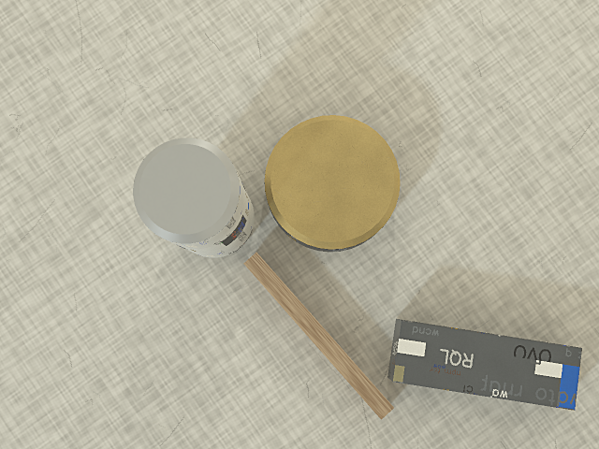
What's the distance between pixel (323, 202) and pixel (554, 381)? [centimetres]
~17.9 cm
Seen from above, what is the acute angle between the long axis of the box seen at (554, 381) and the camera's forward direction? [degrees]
~81°
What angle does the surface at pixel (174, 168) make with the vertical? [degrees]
~90°
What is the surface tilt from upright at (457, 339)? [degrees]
~90°
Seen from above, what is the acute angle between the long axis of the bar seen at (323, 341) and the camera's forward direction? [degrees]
~42°
